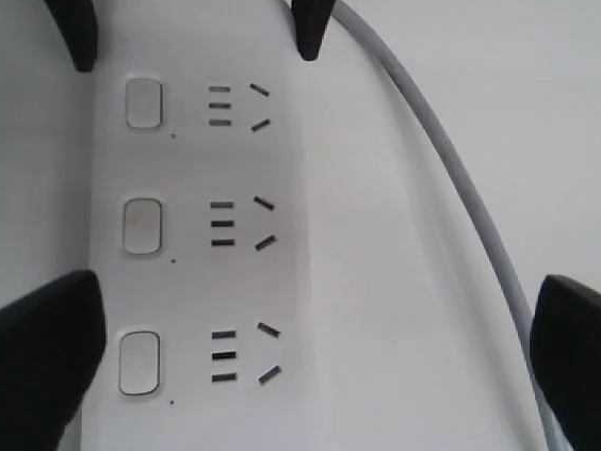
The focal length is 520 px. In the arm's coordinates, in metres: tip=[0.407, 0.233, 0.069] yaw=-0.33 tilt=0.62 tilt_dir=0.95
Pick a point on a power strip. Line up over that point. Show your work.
Power strip: pixel (190, 276)
Where the gripper would land: (280, 330)
Offset right in the image ≈ -0.030 m
Offset up in the image ≈ 0.016 m
Image right, in the arm's axes = (cos(yaw), sin(yaw)) = (cos(-0.33), sin(-0.33)) = (0.946, -0.324)
Image up, in the arm's axes = (-sin(yaw), cos(yaw)) = (0.324, 0.946)
Move = offset right · image right + offset up · image up = -0.030 · (0.946, -0.324) + 0.016 · (0.324, 0.946) = (-0.023, 0.025) m
Target = tip + move = (0.407, 0.233) + (-0.023, 0.025) = (0.384, 0.258) m
Length of the move = √((-0.023)² + 0.025²) = 0.034 m
Lined up already (within 0.02 m)? 0.034 ≥ 0.02, so no
